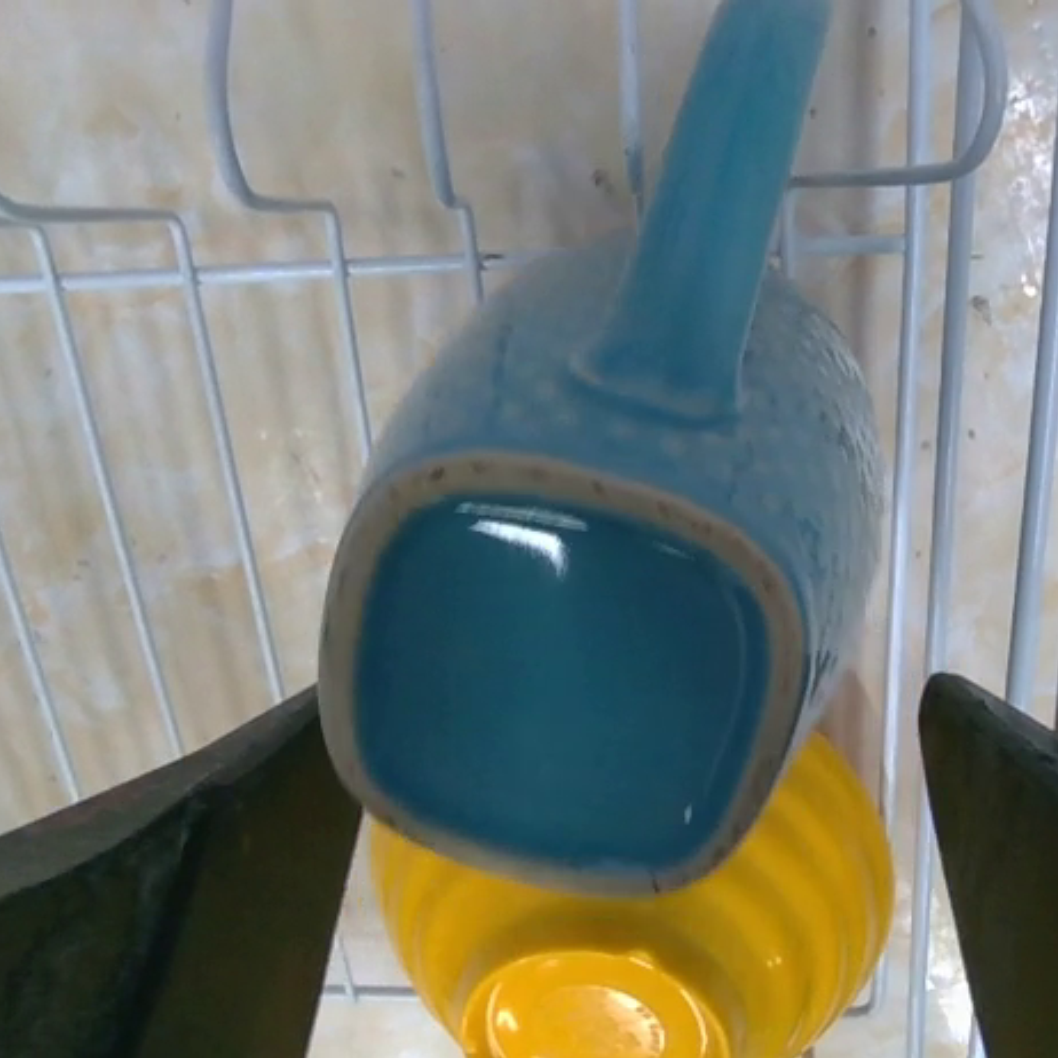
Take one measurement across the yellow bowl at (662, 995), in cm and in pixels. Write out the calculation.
Real span: about 10.3 cm
Edges: (414, 986), (890, 891)
Apparent span = sqrt((890 - 414)^2 + (986 - 891)^2) = 485 px
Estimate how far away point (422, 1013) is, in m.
0.299
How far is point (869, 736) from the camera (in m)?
0.249
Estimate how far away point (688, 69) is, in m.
0.199
